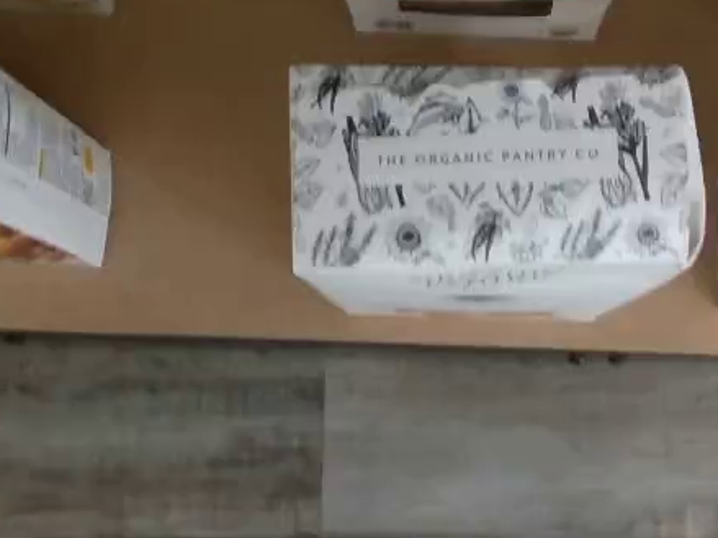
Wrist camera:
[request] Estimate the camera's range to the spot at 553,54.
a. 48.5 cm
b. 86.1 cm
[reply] a
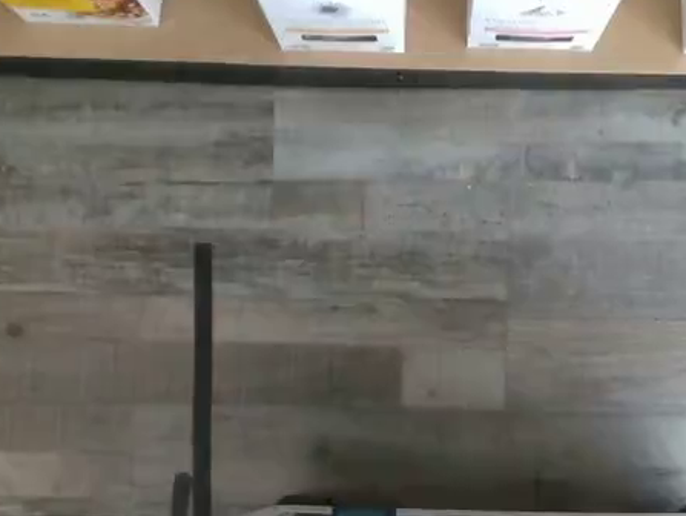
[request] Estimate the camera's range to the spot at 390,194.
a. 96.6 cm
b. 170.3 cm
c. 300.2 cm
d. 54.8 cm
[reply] a
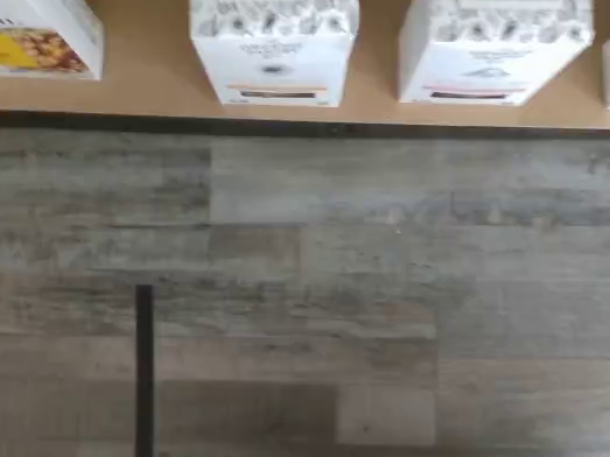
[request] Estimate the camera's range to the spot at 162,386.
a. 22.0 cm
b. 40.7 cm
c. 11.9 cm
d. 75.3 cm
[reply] d
